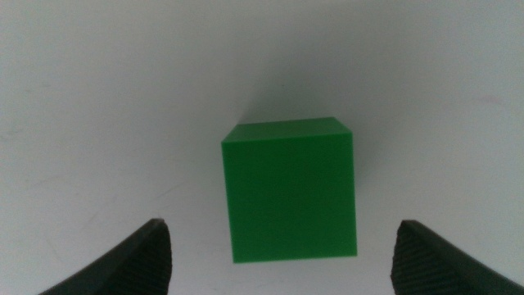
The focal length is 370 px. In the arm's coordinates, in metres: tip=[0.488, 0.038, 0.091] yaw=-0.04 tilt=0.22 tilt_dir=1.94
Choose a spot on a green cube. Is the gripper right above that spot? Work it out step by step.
Green cube: at (288, 156)
Where the gripper would land: (285, 219)
Offset right in the picture ≈ 0.001 m
Offset up in the picture ≈ 0.024 m
Picture right, in the arm's axes = (cos(yaw), sin(yaw)) = (cos(-0.04), sin(-0.04)) = (0.999, -0.040)
Picture up, in the arm's axes = (-sin(yaw), cos(yaw)) = (0.040, 0.999)
Move = offset right * picture right + offset up * picture up = 0.001 * (0.999, -0.040) + 0.024 * (0.040, 0.999) = (0.002, 0.024) m
New position = tip + move = (0.488, 0.038) + (0.002, 0.024) = (0.490, 0.062) m
Distance to move = sqrt(0.002^2 + 0.024^2) = 0.024 m
Lined up (within 0.02 m)? 0.024 >= 0.02, so no
